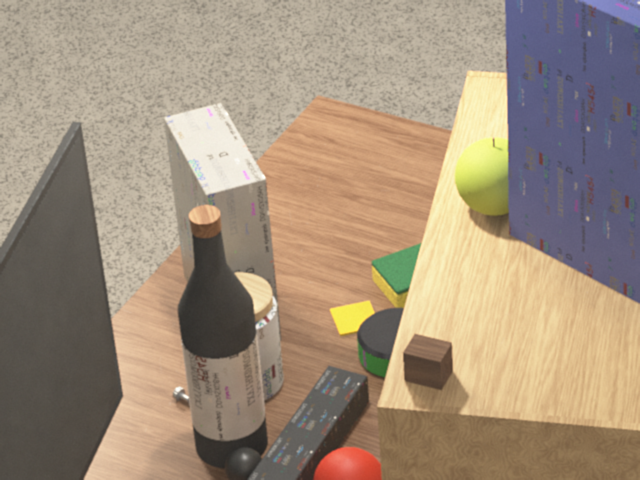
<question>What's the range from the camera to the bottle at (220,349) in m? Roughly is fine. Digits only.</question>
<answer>2.3</answer>
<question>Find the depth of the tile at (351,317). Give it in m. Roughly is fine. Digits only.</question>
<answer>2.6</answer>
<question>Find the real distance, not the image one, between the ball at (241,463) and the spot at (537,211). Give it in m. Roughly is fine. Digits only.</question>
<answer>0.4</answer>
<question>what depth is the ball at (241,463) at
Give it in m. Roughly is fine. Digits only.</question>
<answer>2.4</answer>
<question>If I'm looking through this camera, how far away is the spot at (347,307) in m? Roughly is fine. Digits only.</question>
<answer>2.6</answer>
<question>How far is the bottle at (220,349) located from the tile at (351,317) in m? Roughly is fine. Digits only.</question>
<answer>0.3</answer>
